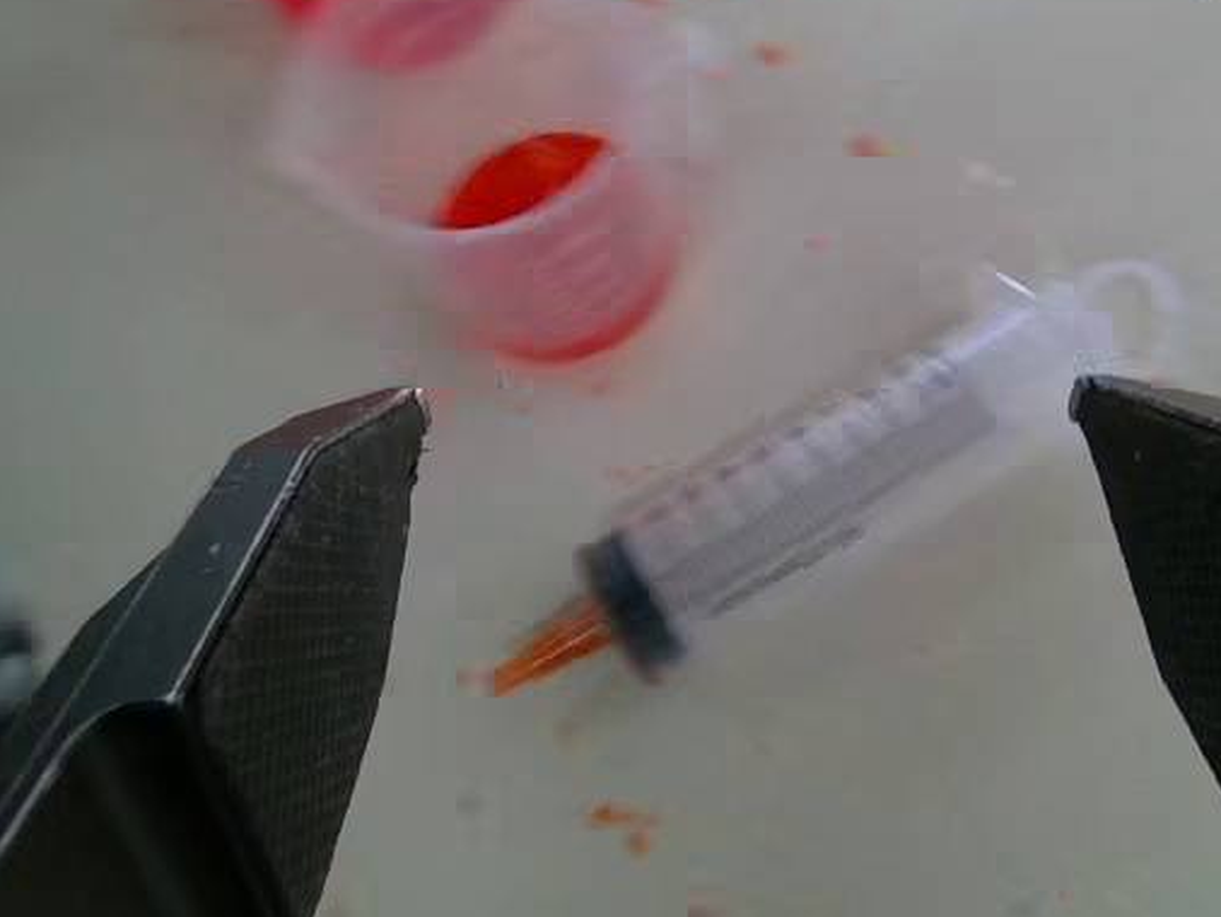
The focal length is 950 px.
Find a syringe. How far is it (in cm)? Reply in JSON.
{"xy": [766, 517], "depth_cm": 22.0}
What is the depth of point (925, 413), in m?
0.232
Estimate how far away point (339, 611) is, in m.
0.075
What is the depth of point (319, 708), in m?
0.070
